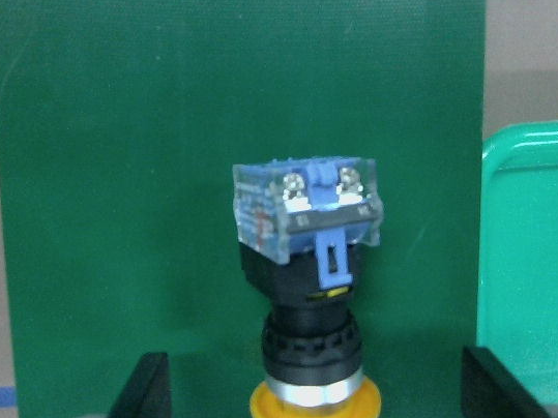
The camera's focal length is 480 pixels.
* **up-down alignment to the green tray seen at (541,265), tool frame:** up: 1.0 cm
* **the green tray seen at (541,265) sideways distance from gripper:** right: 11.9 cm
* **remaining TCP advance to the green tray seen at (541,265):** 8.0 cm
